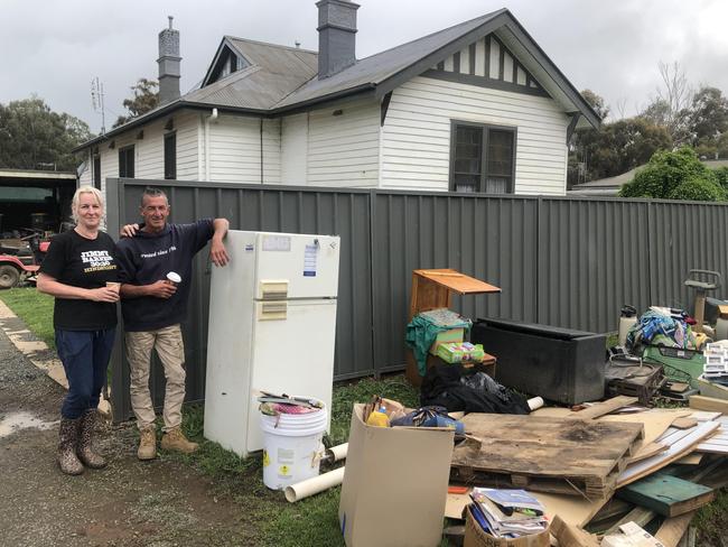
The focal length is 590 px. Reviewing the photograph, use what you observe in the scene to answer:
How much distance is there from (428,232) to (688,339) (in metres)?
3.21

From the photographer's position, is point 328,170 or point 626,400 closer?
point 626,400

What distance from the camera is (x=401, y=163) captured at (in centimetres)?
1012

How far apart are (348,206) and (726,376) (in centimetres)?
388

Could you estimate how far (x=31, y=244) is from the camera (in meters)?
14.5

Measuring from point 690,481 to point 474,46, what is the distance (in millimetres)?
8839

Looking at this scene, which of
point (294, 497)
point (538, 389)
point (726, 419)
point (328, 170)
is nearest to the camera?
point (294, 497)

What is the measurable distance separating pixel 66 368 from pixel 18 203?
73.6 feet

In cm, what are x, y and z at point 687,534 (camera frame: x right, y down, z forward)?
(188, 151, 342)

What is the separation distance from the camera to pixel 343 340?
5.82 metres

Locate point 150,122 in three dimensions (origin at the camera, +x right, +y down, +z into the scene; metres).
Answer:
(-4.85, -3.42, 13.38)

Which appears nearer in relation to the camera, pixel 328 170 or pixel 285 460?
pixel 285 460

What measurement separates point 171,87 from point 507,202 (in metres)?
14.7

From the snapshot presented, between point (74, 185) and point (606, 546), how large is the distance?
76.7 feet

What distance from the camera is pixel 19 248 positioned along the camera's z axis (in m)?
14.3

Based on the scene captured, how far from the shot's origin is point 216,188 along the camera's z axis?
16.2ft

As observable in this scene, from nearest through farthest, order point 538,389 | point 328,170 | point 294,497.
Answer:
point 294,497, point 538,389, point 328,170

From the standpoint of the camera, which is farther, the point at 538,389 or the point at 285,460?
the point at 538,389

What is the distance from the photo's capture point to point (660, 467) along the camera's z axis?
3.71 metres

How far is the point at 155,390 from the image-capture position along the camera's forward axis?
4.80 meters

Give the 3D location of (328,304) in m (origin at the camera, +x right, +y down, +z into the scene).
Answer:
(-0.26, 0.23, 4.32)

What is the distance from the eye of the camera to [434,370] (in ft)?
17.1

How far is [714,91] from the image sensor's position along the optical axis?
166 feet
